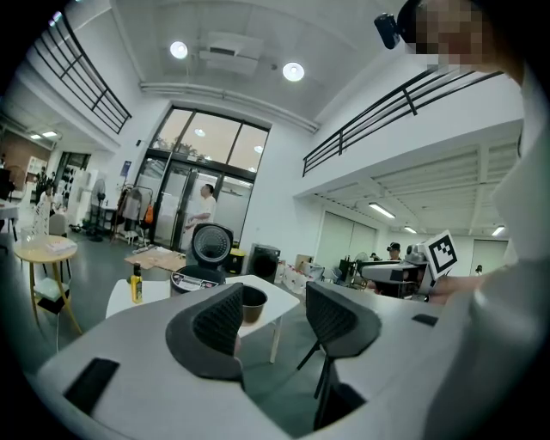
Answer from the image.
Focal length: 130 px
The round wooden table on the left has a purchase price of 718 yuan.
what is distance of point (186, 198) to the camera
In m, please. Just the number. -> 3.06
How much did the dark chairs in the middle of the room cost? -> I can't tell from the photo how much the chairs cost.
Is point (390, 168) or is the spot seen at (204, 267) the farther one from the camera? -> point (390, 168)
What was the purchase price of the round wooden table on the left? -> The purchase price of the round wooden table was 718 yuan.
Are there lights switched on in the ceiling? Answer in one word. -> Yes
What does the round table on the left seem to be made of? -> The round table on the left seems to be made of light-coloured wood.
